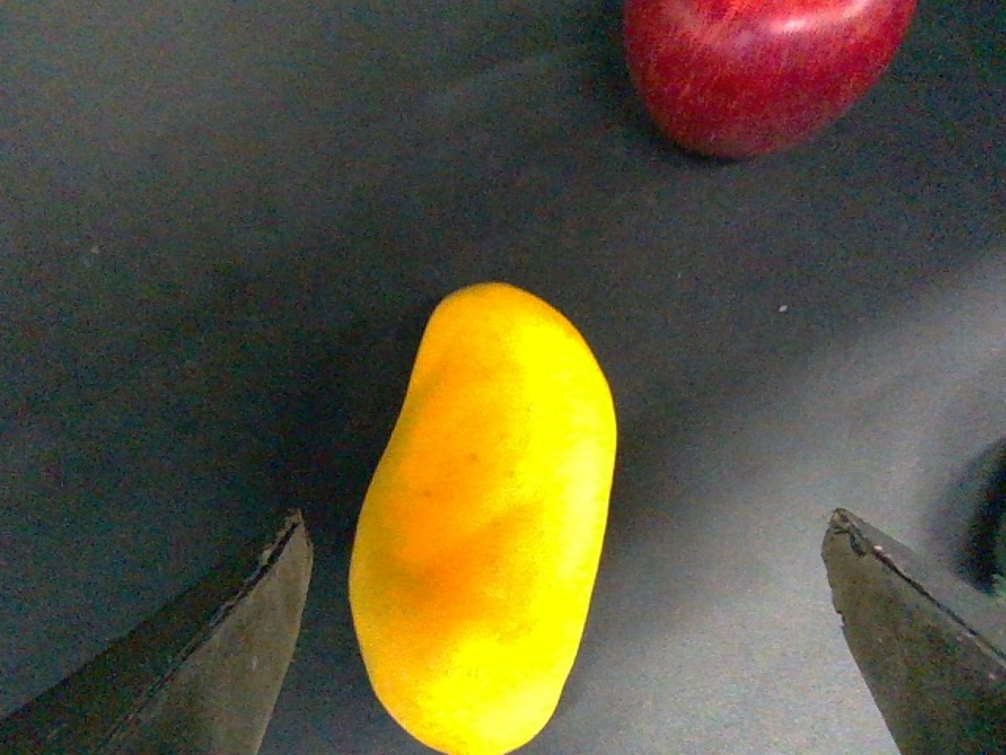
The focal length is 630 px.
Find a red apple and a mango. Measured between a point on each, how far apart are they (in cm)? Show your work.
Red apple: pixel (739, 77), depth ≈ 16.2 cm
Mango: pixel (483, 518), depth ≈ 13.4 cm
Gap across the image ≈ 12.7 cm
Depth gap = 16.2 - 13.4 = 2.8 cm
Distance = sqrt(gap across the image^2 + depth gap^2) = sqrt(12.7^2 + 2.8^2) = 13.0 cm
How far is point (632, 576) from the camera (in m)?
0.183
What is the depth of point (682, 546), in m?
0.184
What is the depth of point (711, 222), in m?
0.206
